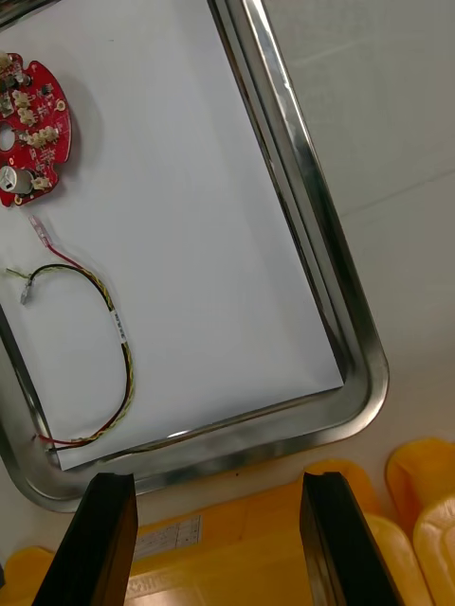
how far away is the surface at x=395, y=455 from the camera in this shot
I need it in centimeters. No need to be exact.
25 cm.

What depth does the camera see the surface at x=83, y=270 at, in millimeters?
That's 259 mm.

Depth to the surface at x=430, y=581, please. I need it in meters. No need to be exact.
0.19 m, roughly.

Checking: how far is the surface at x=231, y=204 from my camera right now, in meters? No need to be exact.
The surface at x=231, y=204 sits about 0.24 m away.

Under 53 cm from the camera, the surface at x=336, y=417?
yes

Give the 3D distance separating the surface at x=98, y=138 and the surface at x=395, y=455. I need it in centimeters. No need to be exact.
Somewhere around 29 cm.

